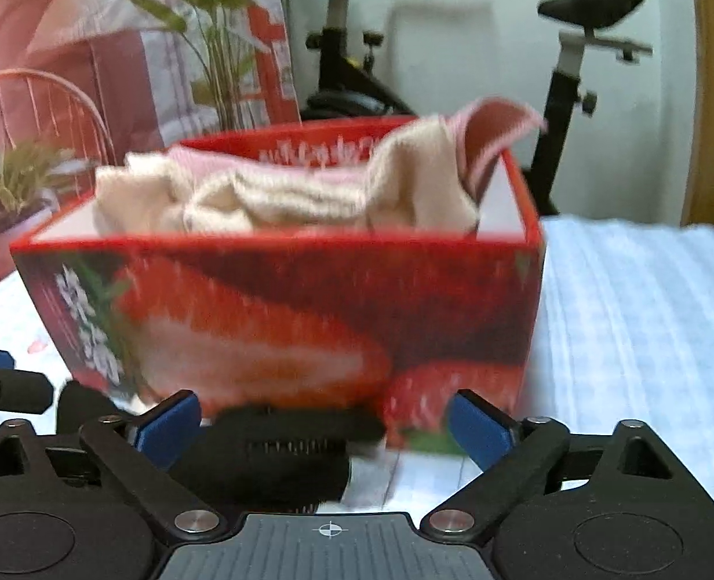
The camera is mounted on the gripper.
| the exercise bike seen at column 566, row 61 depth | 73 cm |
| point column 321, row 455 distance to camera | 18 cm |
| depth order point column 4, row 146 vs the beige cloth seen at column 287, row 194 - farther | point column 4, row 146 |
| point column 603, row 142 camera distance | 101 cm |
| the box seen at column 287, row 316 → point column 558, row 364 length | 19 cm |
